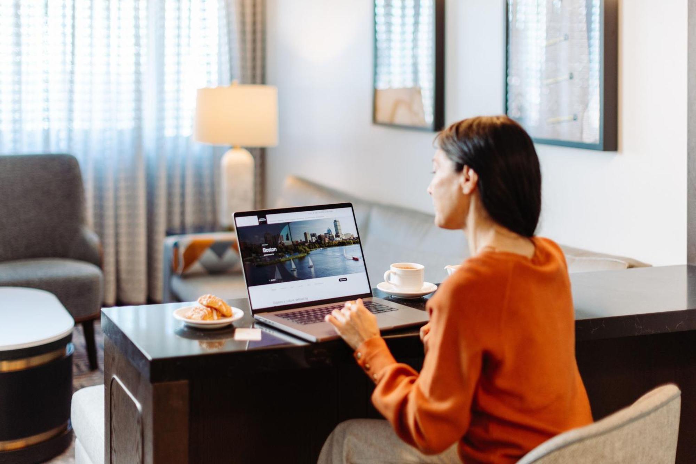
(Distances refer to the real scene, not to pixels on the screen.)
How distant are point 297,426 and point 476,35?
76.1 inches

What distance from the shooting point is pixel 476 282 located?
1188 mm

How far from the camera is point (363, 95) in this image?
13.1ft

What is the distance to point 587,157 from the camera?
2523mm

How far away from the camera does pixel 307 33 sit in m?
4.57

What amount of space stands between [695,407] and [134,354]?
4.13 ft

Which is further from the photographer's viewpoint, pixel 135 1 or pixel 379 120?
pixel 135 1

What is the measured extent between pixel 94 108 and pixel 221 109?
970 millimetres

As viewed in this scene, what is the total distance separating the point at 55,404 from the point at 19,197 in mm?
1822

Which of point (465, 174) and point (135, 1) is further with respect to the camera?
point (135, 1)

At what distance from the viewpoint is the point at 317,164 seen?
4559mm

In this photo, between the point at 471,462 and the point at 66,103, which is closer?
the point at 471,462

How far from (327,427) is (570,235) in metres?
1.29

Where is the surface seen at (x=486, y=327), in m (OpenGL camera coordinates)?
(0.21, -0.14, -1.18)

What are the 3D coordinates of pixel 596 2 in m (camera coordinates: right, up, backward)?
(0.74, 0.69, -2.38)

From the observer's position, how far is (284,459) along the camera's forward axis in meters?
1.62

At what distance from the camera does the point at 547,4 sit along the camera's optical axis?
2617 millimetres

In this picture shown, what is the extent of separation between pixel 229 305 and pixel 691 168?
1.21 metres

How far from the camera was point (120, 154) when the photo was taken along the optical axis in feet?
15.8

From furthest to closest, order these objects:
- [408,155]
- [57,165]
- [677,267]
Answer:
[57,165] → [408,155] → [677,267]

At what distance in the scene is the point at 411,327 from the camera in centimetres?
149

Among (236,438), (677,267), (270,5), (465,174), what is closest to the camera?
(465,174)

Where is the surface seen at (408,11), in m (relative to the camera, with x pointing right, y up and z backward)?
(0.26, 0.95, -3.44)
